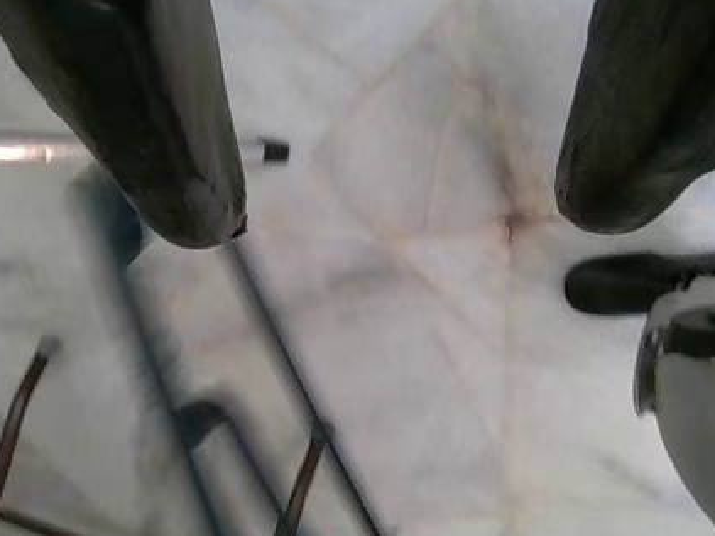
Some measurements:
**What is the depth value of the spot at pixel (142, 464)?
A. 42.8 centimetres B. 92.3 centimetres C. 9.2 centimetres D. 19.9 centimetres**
B.

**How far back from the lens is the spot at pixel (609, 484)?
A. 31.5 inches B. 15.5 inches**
A.

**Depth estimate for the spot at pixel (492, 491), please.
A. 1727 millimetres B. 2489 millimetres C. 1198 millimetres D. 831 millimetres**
D.

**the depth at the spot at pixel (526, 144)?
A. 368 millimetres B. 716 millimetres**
B.

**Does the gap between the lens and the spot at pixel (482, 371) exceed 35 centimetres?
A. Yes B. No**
A.

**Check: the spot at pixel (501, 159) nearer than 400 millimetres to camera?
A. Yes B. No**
B.

